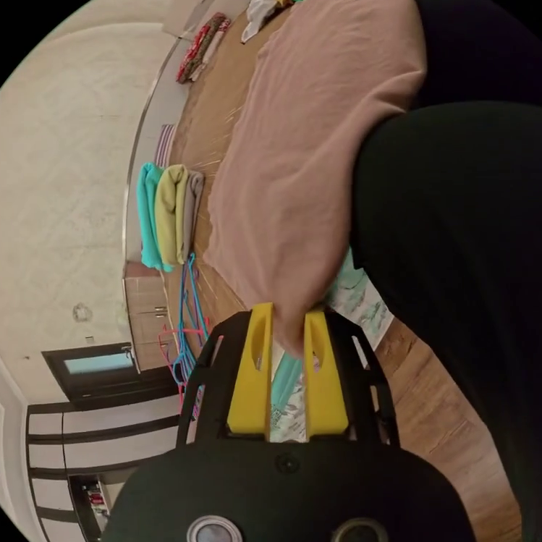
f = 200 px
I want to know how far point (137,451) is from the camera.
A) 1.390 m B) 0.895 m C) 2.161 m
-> A)
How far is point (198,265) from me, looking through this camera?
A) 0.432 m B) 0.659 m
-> A)
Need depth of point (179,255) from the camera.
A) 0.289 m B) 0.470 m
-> B)
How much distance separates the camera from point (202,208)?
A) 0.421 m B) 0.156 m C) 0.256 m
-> A)
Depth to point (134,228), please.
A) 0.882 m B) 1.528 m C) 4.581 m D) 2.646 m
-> B)
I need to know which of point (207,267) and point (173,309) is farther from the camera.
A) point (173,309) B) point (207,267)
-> A)
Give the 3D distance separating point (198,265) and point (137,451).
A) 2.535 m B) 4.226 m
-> A)
